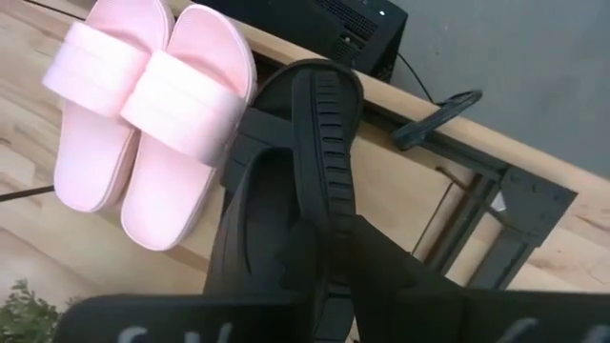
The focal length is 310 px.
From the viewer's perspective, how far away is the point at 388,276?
2.60 inches

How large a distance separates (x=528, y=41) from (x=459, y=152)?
100.5cm

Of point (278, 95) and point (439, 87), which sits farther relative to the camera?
point (439, 87)

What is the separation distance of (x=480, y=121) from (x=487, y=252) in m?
0.916

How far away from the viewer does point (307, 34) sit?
698mm

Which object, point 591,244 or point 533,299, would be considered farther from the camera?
point 591,244

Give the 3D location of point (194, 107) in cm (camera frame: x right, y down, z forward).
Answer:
(-9.3, -5.7, 26.6)

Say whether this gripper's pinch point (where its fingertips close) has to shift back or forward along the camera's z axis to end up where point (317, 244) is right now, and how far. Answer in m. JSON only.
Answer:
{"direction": "back", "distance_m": 0.025}

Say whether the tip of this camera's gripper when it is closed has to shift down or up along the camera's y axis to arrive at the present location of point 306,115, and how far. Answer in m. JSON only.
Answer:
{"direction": "up", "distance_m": 0.041}

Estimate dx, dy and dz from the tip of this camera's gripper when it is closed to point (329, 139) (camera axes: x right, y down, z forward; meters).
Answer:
(-0.001, -0.031, 0.006)

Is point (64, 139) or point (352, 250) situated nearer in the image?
point (352, 250)

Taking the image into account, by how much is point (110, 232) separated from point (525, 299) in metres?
0.512

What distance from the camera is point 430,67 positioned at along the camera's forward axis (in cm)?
108.2

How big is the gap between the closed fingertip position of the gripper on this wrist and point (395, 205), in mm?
219

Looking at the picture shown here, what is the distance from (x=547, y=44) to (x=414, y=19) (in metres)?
0.425

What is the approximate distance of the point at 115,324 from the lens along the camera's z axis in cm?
3.5

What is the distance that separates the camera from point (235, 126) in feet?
0.908

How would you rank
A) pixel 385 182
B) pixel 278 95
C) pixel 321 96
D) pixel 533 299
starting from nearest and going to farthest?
pixel 533 299, pixel 321 96, pixel 278 95, pixel 385 182

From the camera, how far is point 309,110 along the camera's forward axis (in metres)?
0.122

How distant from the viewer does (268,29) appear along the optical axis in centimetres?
72.0

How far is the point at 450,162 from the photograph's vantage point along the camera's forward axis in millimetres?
307

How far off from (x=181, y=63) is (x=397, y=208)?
0.244 metres

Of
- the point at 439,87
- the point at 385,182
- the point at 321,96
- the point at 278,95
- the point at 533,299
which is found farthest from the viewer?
the point at 439,87

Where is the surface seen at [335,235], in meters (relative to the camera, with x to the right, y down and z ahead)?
(0.010, 0.019, 0.097)

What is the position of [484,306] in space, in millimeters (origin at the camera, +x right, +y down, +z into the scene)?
(22, 16, 38)

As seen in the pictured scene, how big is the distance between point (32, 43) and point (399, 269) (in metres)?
0.560

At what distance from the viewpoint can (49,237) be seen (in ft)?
1.558
